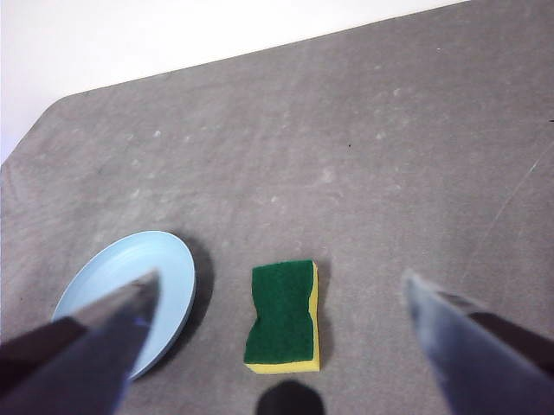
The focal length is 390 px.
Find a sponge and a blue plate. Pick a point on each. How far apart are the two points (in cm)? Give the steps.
Sponge: at (283, 337), depth ≈ 35.6 cm
Blue plate: at (141, 252), depth ≈ 52.6 cm
Gap across the image ≈ 19.9 cm
Depth gap = 52.6 - 35.6 = 17.0 cm
Total distance = sqrt(gap across the image^2 + depth gap^2) = sqrt(19.9^2 + 17.0^2) = 26.2 cm
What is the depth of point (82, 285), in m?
0.527
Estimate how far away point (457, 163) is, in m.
0.438
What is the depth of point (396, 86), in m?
0.553
